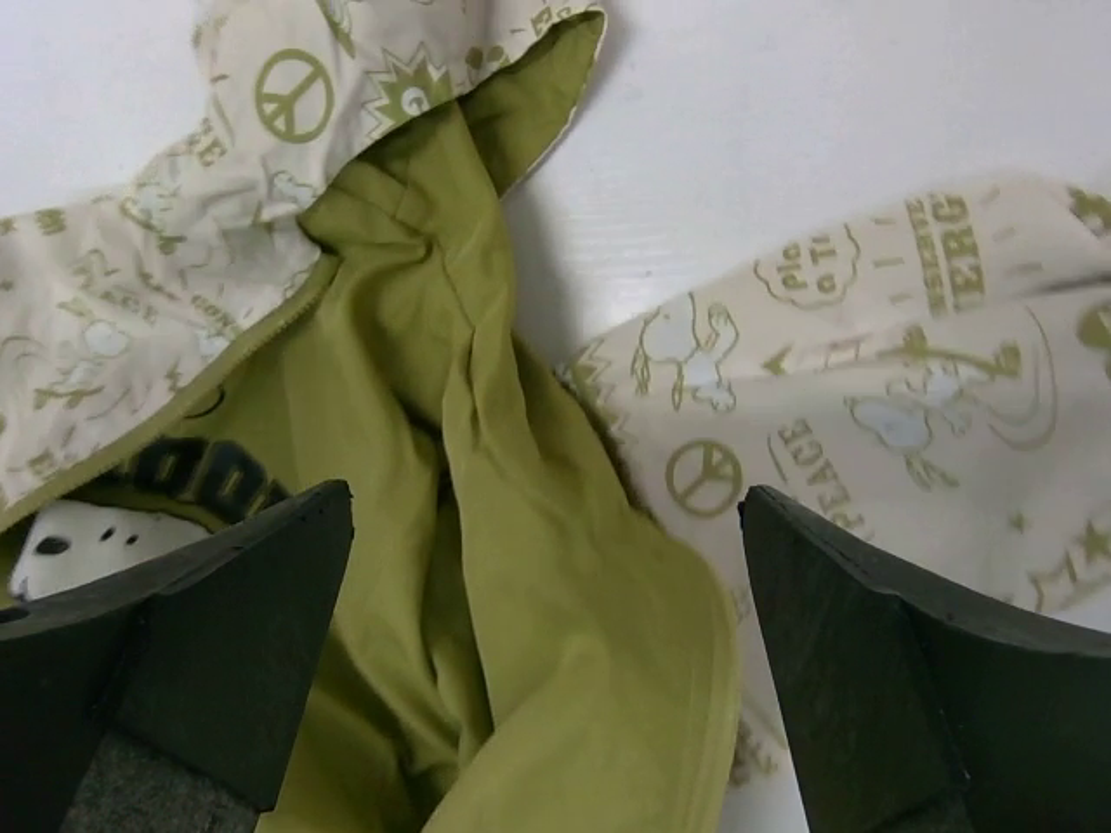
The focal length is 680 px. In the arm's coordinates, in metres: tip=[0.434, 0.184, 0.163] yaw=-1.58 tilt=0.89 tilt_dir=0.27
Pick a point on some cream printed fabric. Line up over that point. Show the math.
Cream printed fabric: at (900, 368)
Where the gripper would land: (666, 448)
Gap right in the picture ≈ 0.086 m
Gap up in the picture ≈ 0.032 m
Picture right, in the arm's axes = (cos(yaw), sin(yaw)) = (cos(-1.58), sin(-1.58)) = (-0.009, -1.000)
Picture up, in the arm's axes = (-sin(yaw), cos(yaw)) = (1.000, -0.009)
Move = gap right * picture right + gap up * picture up = 0.086 * (-0.009, -1.000) + 0.032 * (1.000, -0.009) = (0.031, -0.086) m
New position = tip + move = (0.434, 0.184) + (0.031, -0.086) = (0.465, 0.098) m
Length of the move = sqrt(0.031^2 + (-0.086)^2) = 0.091 m
Already lined up (within 0.02 m)? 0.091 >= 0.02, so no
